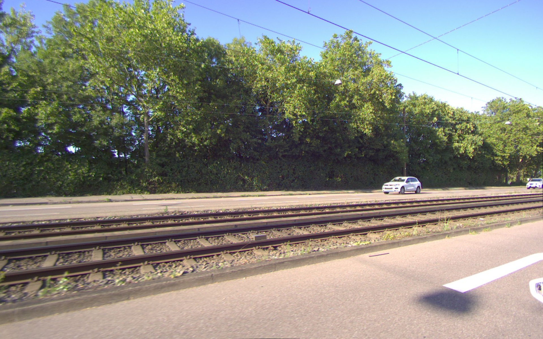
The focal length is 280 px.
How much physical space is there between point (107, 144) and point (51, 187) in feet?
15.0

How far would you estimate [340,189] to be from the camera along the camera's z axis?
29.8 metres

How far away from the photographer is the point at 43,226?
7.30 m

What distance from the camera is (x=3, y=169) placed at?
60.1 feet

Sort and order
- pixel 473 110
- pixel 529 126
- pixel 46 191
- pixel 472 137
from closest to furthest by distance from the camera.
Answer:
1. pixel 46 191
2. pixel 472 137
3. pixel 529 126
4. pixel 473 110

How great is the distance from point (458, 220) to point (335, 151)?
86.9 feet

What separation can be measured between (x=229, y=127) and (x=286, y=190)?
803 cm

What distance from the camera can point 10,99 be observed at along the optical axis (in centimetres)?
1892

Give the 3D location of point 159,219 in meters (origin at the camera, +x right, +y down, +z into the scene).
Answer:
(-3.64, 1.47, 8.92)

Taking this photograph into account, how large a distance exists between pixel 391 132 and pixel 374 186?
820cm

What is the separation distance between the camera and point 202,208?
12246 mm

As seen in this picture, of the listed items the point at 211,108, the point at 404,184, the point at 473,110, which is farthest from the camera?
the point at 473,110

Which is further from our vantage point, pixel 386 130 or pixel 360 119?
pixel 386 130

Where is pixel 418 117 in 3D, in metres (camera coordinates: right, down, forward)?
(23.07, -8.32, 44.43)

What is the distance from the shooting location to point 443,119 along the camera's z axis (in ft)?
161

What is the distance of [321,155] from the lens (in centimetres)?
3276

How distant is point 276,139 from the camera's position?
2921 cm

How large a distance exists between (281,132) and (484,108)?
5595cm

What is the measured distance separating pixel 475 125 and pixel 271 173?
53.3 meters

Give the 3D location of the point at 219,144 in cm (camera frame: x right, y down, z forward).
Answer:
(-573, -270, 2932)

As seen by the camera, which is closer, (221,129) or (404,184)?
(221,129)

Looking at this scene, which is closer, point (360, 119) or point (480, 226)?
point (480, 226)

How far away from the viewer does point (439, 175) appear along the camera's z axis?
4746 centimetres
